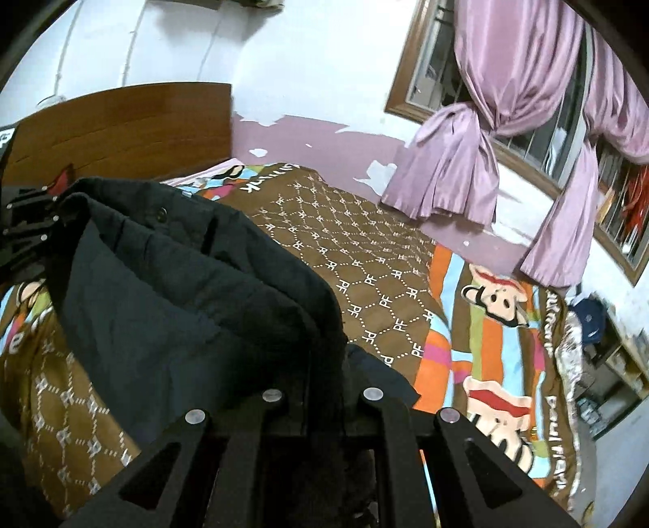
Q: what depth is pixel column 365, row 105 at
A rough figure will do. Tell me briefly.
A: Approximately 90 cm.
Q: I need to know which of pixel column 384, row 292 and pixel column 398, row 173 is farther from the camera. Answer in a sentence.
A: I think pixel column 398, row 173.
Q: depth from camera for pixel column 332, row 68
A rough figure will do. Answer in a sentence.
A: Its depth is about 84 cm.
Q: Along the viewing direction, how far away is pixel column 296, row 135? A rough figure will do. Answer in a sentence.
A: Pixel column 296, row 135 sits about 112 cm away.
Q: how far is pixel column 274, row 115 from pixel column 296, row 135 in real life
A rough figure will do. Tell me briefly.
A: Approximately 18 cm.
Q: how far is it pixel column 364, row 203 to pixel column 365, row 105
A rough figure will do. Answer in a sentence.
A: The distance is about 47 cm.
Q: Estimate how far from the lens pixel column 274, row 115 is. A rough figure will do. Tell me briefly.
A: 109 cm from the camera.
